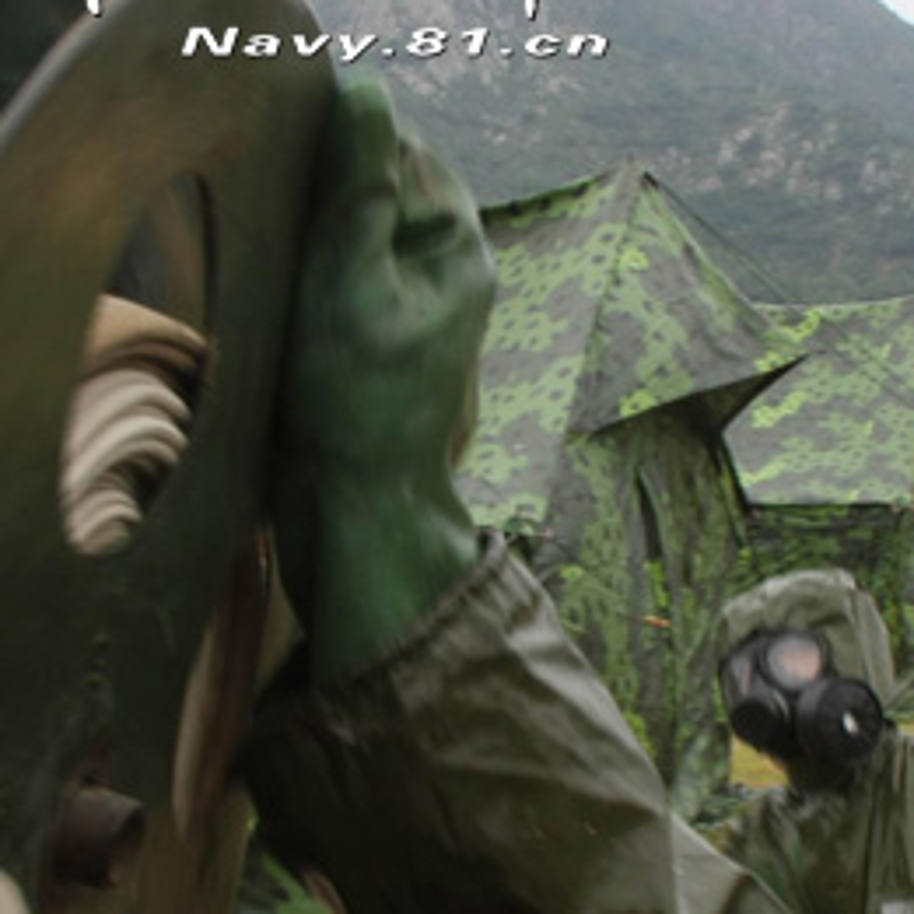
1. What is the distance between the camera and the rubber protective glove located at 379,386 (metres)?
1.261 metres
